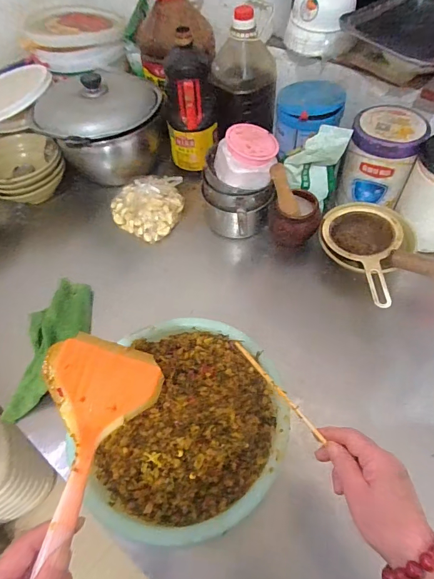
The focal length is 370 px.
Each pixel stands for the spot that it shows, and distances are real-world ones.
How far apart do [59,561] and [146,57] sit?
937 millimetres

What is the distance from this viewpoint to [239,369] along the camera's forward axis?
49.2cm

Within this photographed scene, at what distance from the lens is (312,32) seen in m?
0.713

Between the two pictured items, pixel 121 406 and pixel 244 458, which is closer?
pixel 121 406

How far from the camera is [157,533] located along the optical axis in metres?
0.396

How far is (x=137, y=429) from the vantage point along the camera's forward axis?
433 mm

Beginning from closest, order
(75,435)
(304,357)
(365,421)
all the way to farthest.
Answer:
1. (75,435)
2. (365,421)
3. (304,357)

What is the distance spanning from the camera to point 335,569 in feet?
1.477

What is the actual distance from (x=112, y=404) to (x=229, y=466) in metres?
0.174

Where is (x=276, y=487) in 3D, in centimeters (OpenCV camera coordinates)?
(8.1, 27.3, 50.9)

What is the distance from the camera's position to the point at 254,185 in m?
0.681

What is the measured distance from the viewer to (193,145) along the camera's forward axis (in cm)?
82.0

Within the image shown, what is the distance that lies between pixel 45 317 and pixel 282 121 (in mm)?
576

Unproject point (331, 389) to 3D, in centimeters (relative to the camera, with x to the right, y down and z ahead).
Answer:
(18.4, 16.2, 59.5)

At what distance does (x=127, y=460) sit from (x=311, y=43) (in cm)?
79.7

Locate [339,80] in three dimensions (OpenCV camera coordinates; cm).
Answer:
(25.0, -42.5, 75.1)

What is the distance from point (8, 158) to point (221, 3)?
58.2cm

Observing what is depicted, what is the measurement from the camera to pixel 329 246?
2.197 feet

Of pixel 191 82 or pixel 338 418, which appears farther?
pixel 191 82

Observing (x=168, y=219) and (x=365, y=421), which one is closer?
(x=365, y=421)

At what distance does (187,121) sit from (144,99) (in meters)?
0.099

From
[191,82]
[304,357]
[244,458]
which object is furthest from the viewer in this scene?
[191,82]

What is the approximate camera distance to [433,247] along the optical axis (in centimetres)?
71.1
